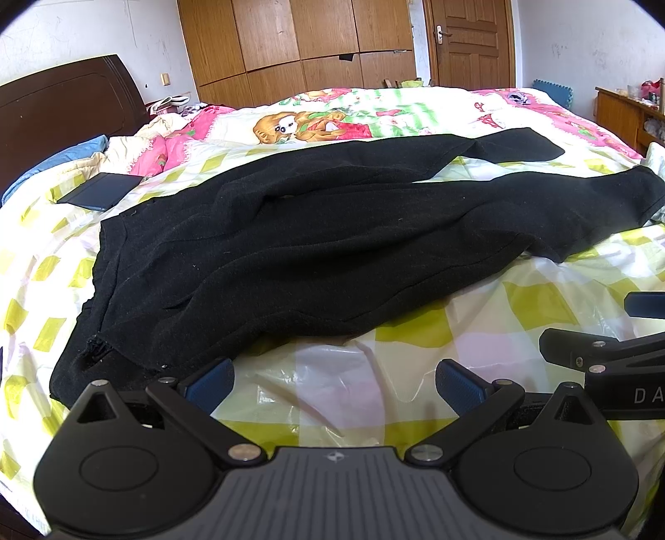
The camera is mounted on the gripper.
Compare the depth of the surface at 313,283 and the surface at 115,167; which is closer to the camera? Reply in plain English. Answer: Of the two, the surface at 313,283 and the surface at 115,167, the one nearest the camera is the surface at 313,283.
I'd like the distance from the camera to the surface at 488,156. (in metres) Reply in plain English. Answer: The surface at 488,156 appears at a camera distance of 0.437 meters.
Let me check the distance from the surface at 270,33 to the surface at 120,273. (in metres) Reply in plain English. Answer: Straight-line distance, the surface at 270,33 to the surface at 120,273: 2.253 meters.
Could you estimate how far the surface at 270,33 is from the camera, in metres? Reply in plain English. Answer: From where the picture was taken, the surface at 270,33 is about 1.650 meters away.
